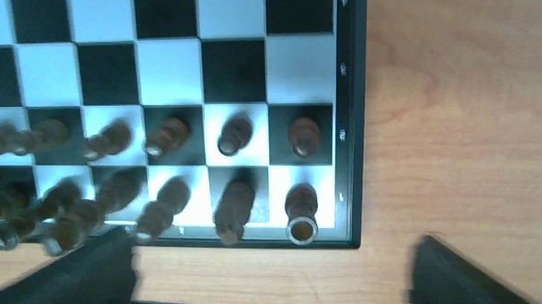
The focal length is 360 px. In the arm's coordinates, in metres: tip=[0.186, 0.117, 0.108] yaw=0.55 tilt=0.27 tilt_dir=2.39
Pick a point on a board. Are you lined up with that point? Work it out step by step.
Board: pixel (202, 17)
Going straight down, the gripper lands at: (289, 162)
Offset right in the image ≈ -0.042 m
Offset up in the image ≈ 0.070 m
Image right, in the arm's axes = (cos(yaw), sin(yaw)) = (cos(0.55), sin(0.55)) = (0.853, 0.523)
Image up, in the arm's axes = (-sin(yaw), cos(yaw)) = (-0.523, 0.853)
Move = offset right · image right + offset up · image up = -0.042 · (0.853, 0.523) + 0.070 · (-0.523, 0.853) = (-0.072, 0.038) m
Target = tip + move = (0.186, 0.117) + (-0.072, 0.038) = (0.114, 0.155) m
Distance to move = √((-0.072)² + 0.038²) = 0.081 m
Lined up (within 0.02 m)? 0.081 ≥ 0.02, so no
